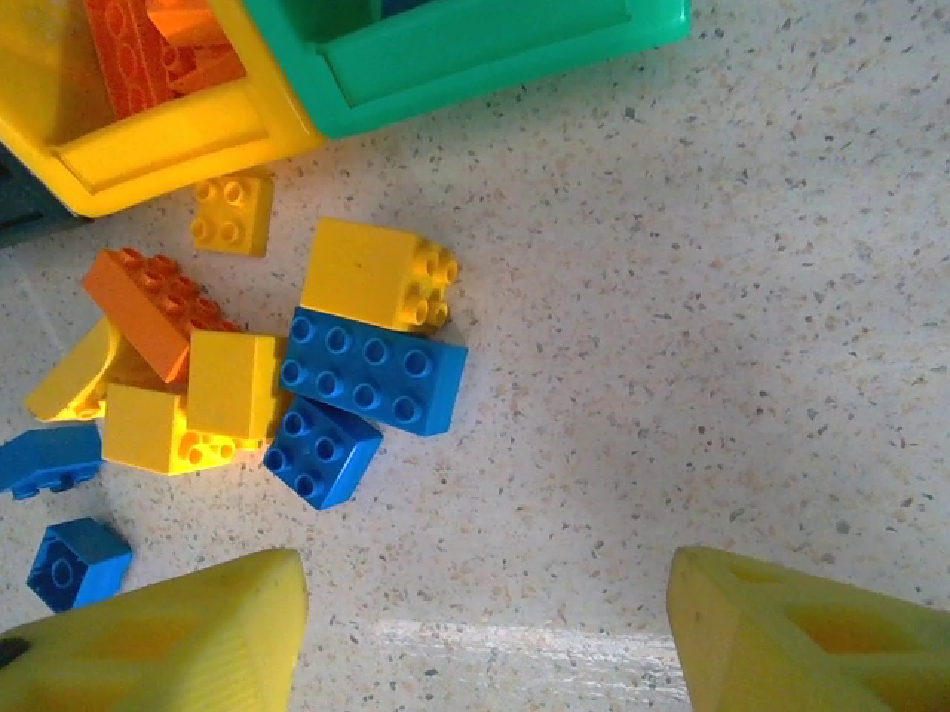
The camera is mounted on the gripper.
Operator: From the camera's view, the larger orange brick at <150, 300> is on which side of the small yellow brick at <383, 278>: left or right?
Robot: left
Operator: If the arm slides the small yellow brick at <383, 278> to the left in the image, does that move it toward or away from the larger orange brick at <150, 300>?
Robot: toward
